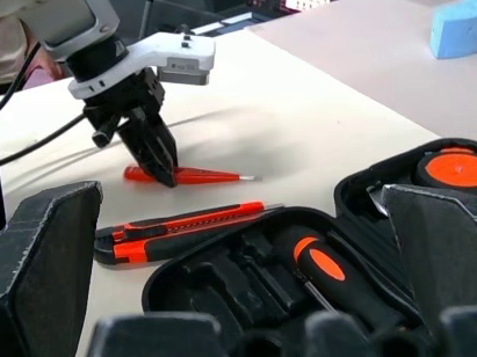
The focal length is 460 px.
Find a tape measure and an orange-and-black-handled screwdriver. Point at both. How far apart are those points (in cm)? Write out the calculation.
Tape measure: at (456, 168), depth ~ 31.4 cm
Orange-and-black-handled screwdriver: at (302, 248), depth ~ 28.9 cm
Offset across the image ~ 12.2 cm
Depth offset = 31.4 - 28.9 = 2.5 cm
Distance = sqrt(offset across the image**2 + depth offset**2) = sqrt(12.2**2 + 2.5**2) = 12.5 cm
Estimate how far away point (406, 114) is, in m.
0.436
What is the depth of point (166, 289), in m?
0.281
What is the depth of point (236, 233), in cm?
30.1
